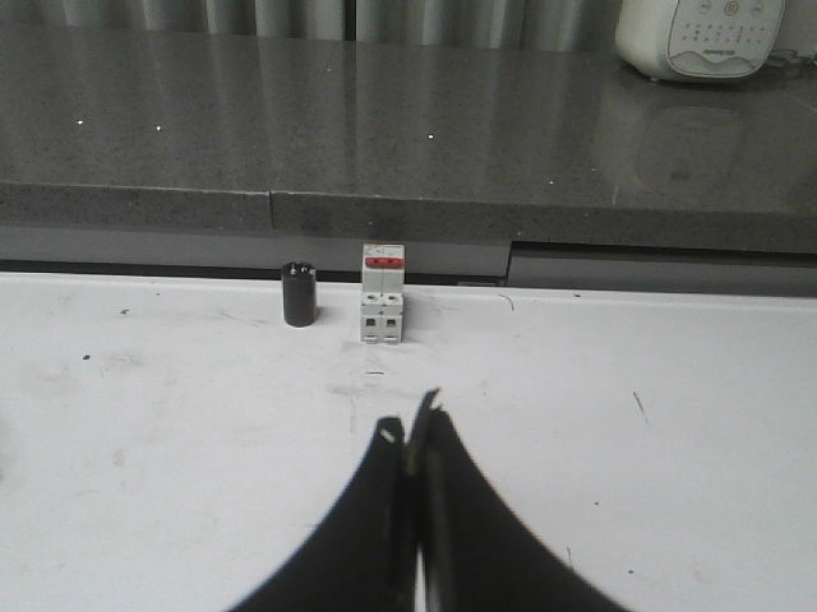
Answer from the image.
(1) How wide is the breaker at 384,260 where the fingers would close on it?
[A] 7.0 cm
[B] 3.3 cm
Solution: B
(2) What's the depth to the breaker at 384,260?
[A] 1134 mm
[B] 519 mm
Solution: B
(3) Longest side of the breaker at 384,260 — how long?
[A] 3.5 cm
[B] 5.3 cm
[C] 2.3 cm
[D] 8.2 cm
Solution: D
